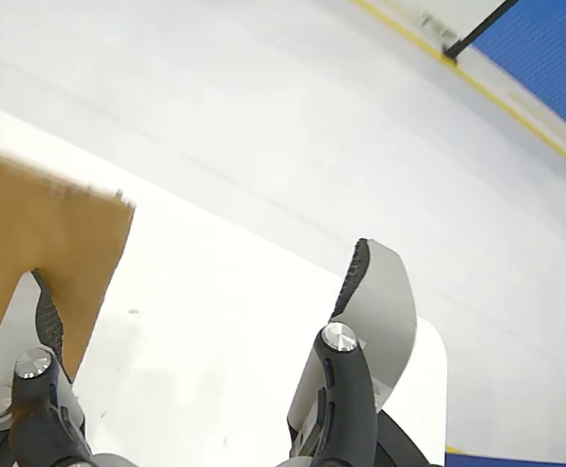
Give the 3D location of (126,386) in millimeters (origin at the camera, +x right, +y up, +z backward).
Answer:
(-147, -143, -307)

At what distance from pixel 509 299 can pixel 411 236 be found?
64.0 cm

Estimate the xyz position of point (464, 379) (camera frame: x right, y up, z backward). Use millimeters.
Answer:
(706, -580, -1479)

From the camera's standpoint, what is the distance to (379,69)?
2.13m

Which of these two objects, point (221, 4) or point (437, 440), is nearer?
point (437, 440)

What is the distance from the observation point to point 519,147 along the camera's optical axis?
262.6 centimetres

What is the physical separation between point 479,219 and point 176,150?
161.5 centimetres

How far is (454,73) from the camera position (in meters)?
2.59

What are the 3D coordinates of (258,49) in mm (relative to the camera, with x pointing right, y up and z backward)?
(-130, 861, -1695)

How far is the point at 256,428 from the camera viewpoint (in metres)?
0.35

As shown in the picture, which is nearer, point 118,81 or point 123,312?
point 123,312

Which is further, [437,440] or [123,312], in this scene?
[437,440]

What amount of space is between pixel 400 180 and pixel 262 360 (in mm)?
1579

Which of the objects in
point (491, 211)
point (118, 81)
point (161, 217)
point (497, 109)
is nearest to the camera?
point (161, 217)

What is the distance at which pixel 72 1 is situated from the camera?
127.7cm

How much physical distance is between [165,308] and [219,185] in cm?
95.9

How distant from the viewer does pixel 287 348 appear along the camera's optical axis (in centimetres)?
40.6

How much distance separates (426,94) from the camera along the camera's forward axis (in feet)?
7.50

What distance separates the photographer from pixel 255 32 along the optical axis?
1.74 m

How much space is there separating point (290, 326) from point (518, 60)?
2.97m

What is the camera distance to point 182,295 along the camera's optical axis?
368mm

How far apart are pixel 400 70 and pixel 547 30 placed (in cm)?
103.6

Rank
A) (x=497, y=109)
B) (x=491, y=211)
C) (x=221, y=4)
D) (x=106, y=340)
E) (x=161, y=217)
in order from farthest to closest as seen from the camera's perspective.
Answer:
(x=497, y=109) > (x=491, y=211) > (x=221, y=4) > (x=161, y=217) > (x=106, y=340)
